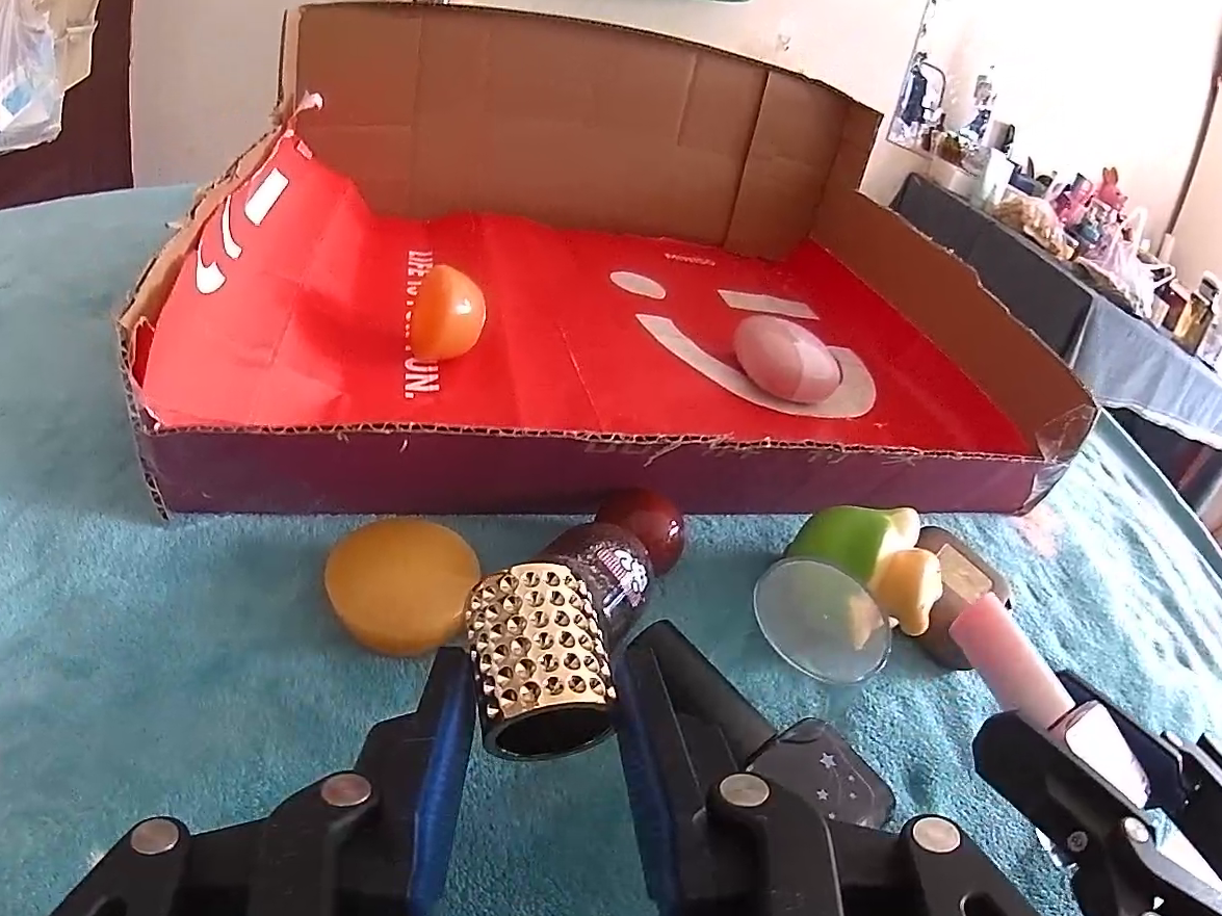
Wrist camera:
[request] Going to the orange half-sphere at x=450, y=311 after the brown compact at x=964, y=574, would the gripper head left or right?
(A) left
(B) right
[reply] A
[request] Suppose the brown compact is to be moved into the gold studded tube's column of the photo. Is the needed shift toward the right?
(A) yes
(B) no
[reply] B
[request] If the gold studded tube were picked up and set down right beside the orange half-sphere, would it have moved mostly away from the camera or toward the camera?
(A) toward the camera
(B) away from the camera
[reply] B
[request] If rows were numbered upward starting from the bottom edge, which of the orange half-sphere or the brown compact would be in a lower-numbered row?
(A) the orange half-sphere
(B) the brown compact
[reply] B
